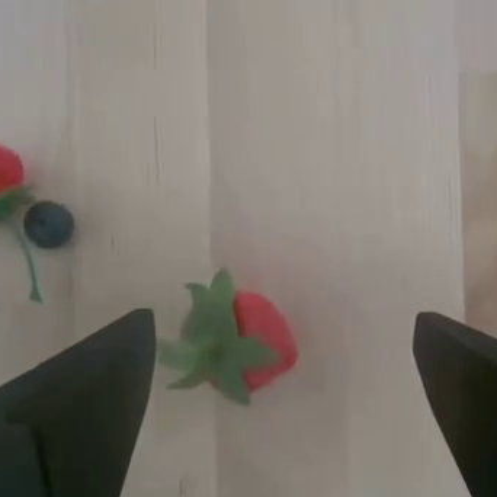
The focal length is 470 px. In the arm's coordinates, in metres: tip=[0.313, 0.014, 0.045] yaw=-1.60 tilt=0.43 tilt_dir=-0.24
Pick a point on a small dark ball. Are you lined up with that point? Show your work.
Small dark ball: at (48, 218)
Going straight down, the gripper lands at: (265, 323)
Offset right in the picture: about -0.072 m
Offset up in the picture: about 0.034 m
Picture right, in the arm's axes = (cos(yaw), sin(yaw)) = (cos(-1.60), sin(-1.60)) = (-0.029, -1.000)
Picture up, in the arm's axes = (-sin(yaw), cos(yaw)) = (1.000, -0.029)
Move = offset right * picture right + offset up * picture up = -0.072 * (-0.029, -1.000) + 0.034 * (1.000, -0.029) = (0.036, 0.071) m
Target = tip + move = (0.313, 0.014) + (0.036, 0.071) = (0.349, 0.085) m
Length of the move = sqrt(0.036^2 + 0.071^2) = 0.080 m
Lined up (within 0.02 m)? 0.080 >= 0.02, so no
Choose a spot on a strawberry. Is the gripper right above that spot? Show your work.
Strawberry: at (233, 350)
Going straight down, the gripper lands at: (265, 323)
Offset right in the picture: about -0.011 m
Offset up in the picture: about -0.008 m
Picture right, in the arm's axes = (cos(yaw), sin(yaw)) = (cos(-1.60), sin(-1.60)) = (-0.029, -1.000)
Picture up, in the arm's axes = (-sin(yaw), cos(yaw)) = (1.000, -0.029)
Move = offset right * picture right + offset up * picture up = -0.011 * (-0.029, -1.000) + (-0.008) * (1.000, -0.029) = (-0.008, 0.011) m
Target = tip + move = (0.313, 0.014) + (-0.008, 0.011) = (0.305, 0.025) m
Length of the move = sqrt((-0.008)^2 + 0.011^2) = 0.014 m
Lined up (within 0.02 m)? 0.014 < 0.02, so yes
